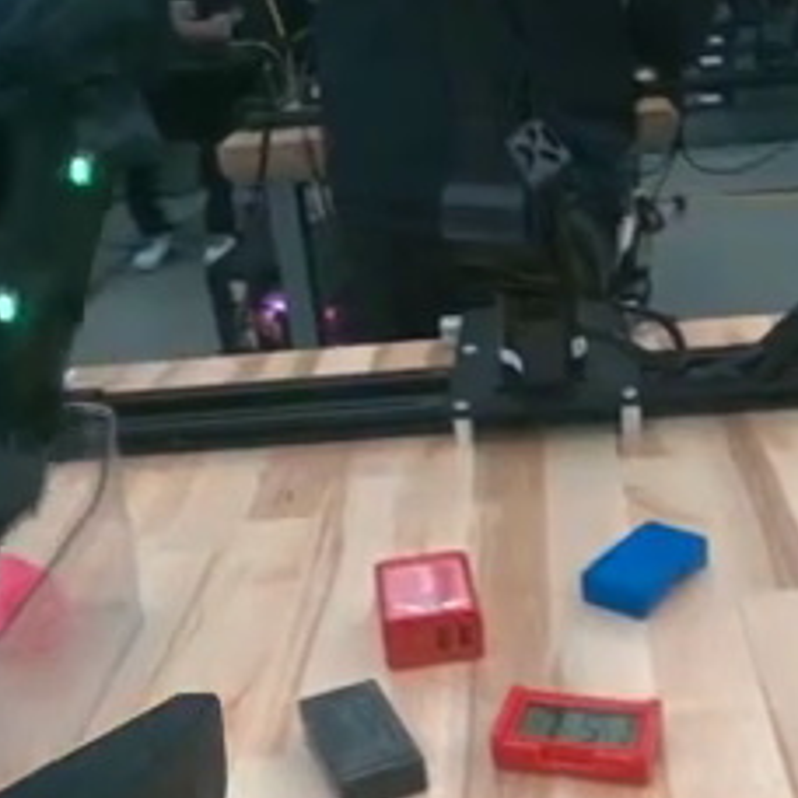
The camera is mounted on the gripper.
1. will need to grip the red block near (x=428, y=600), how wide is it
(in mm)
~45 mm
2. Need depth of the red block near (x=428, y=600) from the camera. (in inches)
~20.6 in
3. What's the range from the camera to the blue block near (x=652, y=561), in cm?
~55.6 cm
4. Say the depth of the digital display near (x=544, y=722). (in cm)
~45.7 cm
